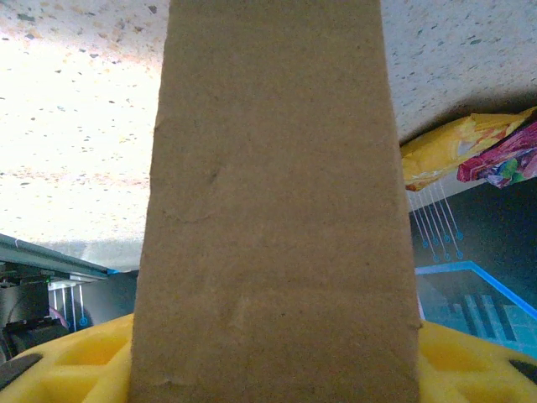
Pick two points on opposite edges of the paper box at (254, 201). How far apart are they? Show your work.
True size ≈ 4.7 cm
Edges: (149, 201), (406, 201)
Apparent size = 406 − 149 = 257 px
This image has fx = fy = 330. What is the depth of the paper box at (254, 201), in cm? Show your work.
Distance from the camera = focal length × true size ÷ apparent size = 330 × 4.7 ÷ 257 = 6.0 cm
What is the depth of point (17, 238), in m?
0.31
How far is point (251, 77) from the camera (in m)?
0.06
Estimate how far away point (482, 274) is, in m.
0.65
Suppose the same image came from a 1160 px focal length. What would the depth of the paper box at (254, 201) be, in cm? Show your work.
Distance from the camera = focal length × true size ÷ apparent size = 1160 × 4.7 ÷ 257 = 21.2 cm
